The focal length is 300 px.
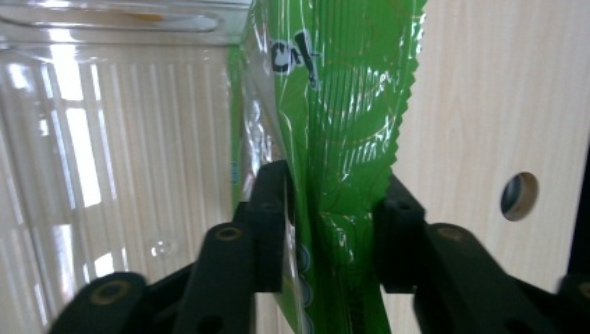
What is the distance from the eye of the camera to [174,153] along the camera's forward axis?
0.630 feet

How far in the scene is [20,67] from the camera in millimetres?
161

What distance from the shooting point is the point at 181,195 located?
199mm

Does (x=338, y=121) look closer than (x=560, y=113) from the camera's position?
Yes

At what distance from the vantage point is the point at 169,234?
201 millimetres

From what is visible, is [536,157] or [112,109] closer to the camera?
[112,109]

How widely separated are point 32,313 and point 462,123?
0.335 metres

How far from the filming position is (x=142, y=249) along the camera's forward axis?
0.198 m

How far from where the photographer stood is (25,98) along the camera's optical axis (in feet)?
0.540

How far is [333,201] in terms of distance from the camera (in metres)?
0.078

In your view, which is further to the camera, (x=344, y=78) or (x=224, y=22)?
(x=224, y=22)

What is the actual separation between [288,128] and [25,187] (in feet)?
0.597

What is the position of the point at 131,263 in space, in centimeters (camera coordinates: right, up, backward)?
(-10.7, -6.4, -19.8)

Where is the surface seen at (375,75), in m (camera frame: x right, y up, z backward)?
(0.019, 0.022, -0.072)

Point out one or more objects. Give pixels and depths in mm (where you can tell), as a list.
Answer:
- packet (341, 105): 74 mm
- clear box (105, 139)

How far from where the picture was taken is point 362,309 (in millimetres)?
80

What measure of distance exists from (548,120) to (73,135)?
38.3 centimetres

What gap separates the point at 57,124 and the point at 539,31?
366mm
